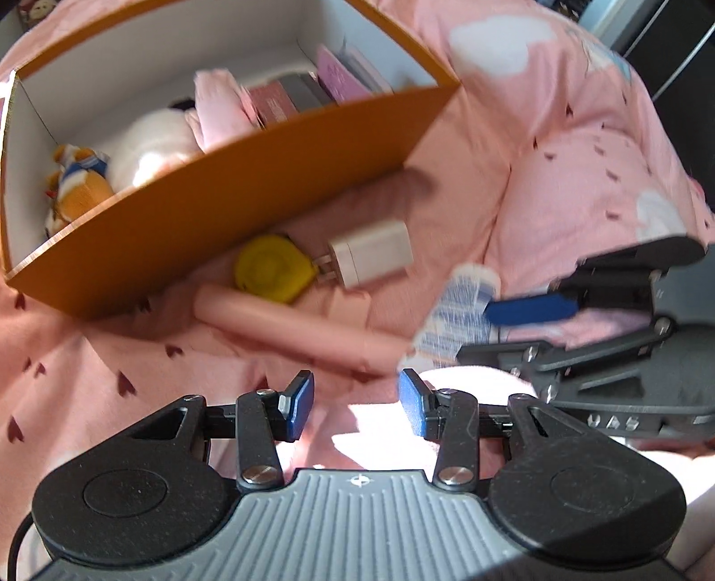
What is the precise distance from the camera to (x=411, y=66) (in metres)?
0.214

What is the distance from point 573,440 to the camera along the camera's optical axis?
0.060m

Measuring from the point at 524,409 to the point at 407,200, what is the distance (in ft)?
0.709

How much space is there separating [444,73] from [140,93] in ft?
0.956

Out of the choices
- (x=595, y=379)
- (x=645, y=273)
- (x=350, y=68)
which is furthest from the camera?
(x=350, y=68)

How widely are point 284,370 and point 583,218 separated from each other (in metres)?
0.246

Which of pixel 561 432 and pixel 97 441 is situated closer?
pixel 561 432

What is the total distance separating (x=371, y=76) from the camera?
188 mm

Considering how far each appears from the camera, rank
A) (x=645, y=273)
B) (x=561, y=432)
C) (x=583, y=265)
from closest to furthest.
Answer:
(x=561, y=432) → (x=645, y=273) → (x=583, y=265)

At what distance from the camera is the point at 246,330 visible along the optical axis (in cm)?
20.4

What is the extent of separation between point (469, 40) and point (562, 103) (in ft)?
0.452

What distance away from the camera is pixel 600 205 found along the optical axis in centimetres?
20.8

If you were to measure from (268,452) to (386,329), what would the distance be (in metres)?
0.179

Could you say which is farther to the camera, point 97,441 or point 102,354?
point 102,354

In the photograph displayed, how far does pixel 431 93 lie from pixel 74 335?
0.272m

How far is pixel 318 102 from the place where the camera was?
0.200 metres

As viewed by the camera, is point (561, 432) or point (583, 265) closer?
point (561, 432)

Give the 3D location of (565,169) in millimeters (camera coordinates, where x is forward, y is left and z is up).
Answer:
(235, -179, 114)

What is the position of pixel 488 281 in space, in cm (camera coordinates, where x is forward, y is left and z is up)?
(23.7, -9.6, 1.4)

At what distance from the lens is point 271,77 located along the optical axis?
282 millimetres

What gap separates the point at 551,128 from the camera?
29.2cm

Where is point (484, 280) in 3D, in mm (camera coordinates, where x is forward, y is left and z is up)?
(238, -93, 15)

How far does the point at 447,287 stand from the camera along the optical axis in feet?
0.786
